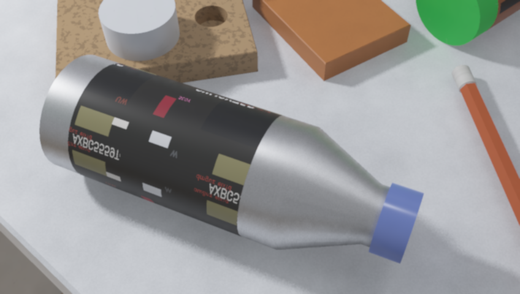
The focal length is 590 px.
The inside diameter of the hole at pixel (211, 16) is 19 millimetres.
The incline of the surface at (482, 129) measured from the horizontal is 59°.
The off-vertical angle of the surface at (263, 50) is 90°.
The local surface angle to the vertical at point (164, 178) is 24°.
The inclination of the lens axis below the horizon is 52°.
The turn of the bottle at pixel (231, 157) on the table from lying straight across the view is 24°.
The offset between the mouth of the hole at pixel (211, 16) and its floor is 11 millimetres.
